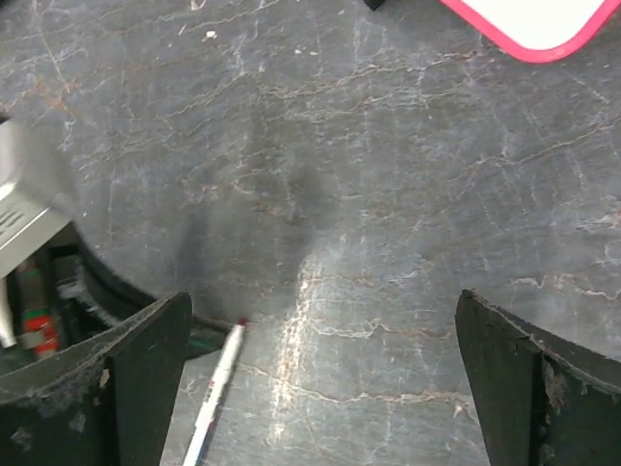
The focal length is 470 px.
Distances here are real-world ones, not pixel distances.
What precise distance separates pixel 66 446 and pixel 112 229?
27.8cm

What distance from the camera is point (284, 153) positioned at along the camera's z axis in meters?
0.29

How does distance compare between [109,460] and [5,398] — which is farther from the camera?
[109,460]

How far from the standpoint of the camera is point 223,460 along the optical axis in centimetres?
29.7

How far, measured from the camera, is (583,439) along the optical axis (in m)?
0.07

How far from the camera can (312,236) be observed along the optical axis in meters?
0.28

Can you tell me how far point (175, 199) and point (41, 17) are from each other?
188mm

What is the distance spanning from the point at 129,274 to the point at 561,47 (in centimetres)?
29.1

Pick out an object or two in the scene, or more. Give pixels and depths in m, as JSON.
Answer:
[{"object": "marker", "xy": [206, 426], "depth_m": 0.302}]

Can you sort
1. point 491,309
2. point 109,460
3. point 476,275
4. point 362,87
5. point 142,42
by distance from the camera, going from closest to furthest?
point 109,460, point 491,309, point 476,275, point 362,87, point 142,42

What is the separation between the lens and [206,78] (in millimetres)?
311

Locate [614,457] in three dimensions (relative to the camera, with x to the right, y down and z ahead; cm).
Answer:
(4.5, 3.3, 6.5)

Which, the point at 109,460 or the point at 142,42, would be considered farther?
the point at 142,42

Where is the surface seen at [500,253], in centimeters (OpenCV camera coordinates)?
(10.2, 1.1, 24.5)

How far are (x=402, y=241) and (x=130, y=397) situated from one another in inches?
7.42

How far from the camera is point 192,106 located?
31.5 centimetres

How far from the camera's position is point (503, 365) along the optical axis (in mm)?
108

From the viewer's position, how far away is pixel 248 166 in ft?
0.98
